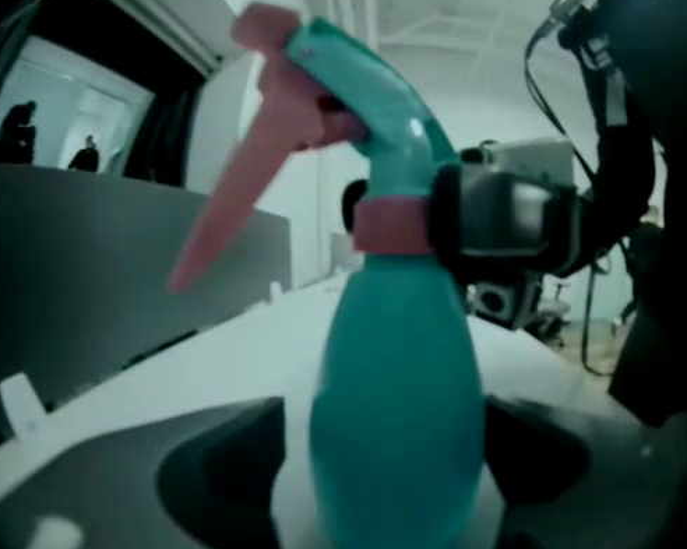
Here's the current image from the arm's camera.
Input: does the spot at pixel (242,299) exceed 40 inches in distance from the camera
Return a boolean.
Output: false
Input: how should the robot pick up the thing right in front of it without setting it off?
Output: grip the body, avoid the trigger
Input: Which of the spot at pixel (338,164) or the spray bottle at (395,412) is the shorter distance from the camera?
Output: the spray bottle at (395,412)
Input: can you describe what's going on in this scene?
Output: a teal and pink spray bottle stands upright right in front of the camera, with dark gripper fingers on both sides of its lower part. another dark robot arm or gripper reaches in from the right near the bottle's neck. behind it there's a white table, a grey partition and a bright room with a few people in the background.
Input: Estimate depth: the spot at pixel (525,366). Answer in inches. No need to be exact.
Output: 7 inches
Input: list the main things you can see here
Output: spray bottle, robot grippers, white table, grey partition, cables, people in the background
